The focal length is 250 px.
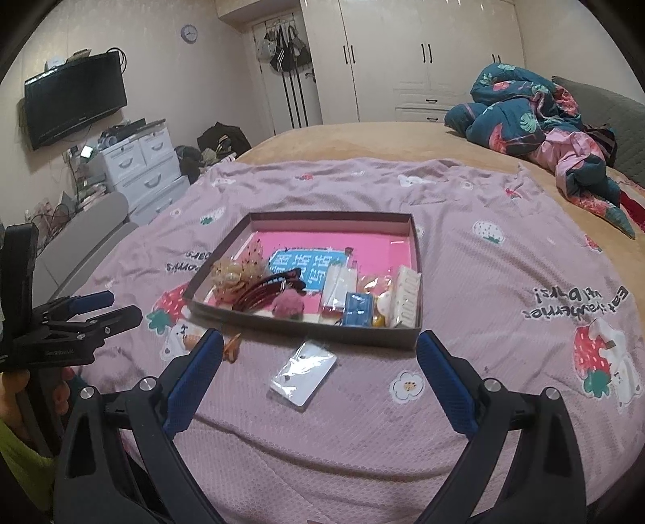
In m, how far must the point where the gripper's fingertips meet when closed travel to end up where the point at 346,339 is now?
0.133

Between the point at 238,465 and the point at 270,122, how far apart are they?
3670 mm

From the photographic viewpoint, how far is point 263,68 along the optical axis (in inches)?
97.73

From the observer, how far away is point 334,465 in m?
0.156

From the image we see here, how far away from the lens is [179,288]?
373 millimetres

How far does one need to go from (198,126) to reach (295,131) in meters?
1.227

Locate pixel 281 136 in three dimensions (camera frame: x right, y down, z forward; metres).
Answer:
(-0.239, -0.806, 1.388)

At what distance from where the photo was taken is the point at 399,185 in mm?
533

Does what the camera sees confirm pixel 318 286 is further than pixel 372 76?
No

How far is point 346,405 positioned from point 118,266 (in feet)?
1.911

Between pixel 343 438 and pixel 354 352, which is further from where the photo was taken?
pixel 354 352

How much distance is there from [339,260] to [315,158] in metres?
0.625

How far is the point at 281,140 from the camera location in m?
1.269

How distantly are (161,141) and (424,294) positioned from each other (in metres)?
1.726

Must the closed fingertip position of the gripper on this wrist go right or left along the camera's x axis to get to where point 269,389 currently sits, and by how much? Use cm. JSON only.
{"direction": "left", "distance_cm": 5.3}

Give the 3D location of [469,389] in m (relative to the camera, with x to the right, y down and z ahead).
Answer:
(0.051, 0.042, 0.065)

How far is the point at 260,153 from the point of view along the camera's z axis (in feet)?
3.491

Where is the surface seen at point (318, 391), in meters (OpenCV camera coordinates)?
(-0.001, 0.123, 0.220)

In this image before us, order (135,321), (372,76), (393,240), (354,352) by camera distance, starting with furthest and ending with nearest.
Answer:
(372,76) → (393,240) → (354,352) → (135,321)

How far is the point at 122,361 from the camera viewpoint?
25.4 centimetres

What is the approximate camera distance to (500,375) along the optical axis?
182 mm

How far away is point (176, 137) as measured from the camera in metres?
1.716

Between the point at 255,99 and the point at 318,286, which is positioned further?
the point at 255,99

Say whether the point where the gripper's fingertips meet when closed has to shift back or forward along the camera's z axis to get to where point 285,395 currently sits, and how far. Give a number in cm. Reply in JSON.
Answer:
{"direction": "forward", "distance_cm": 8.3}

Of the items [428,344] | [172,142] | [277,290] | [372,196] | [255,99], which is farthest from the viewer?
[255,99]

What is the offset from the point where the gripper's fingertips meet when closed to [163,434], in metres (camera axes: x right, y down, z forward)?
(-0.044, 0.010, -0.084)

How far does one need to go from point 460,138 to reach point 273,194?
3.566 feet
